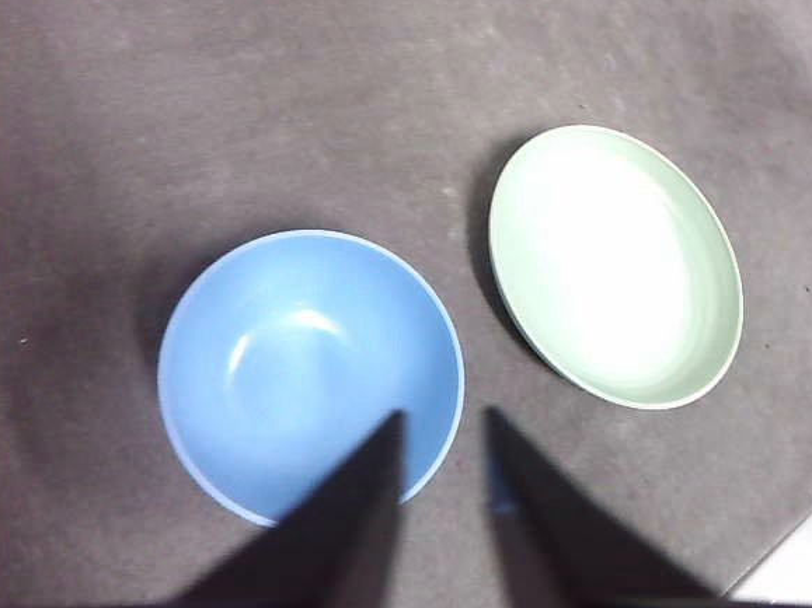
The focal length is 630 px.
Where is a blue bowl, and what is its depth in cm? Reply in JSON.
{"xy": [306, 335], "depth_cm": 33.9}
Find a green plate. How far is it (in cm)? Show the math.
Position in the image: (614, 265)
Edges: (536, 136), (693, 398)
Span in pixels = √((693 − 536)² + (398 − 136)²) = 305 px
Real span ≈ 19.9 cm
Depth = focal length × real span ÷ span in pixels = 630 × 19.9 ÷ 305 = 41.1 cm
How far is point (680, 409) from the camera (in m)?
0.430
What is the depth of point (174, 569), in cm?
28.5
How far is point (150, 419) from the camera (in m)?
0.304
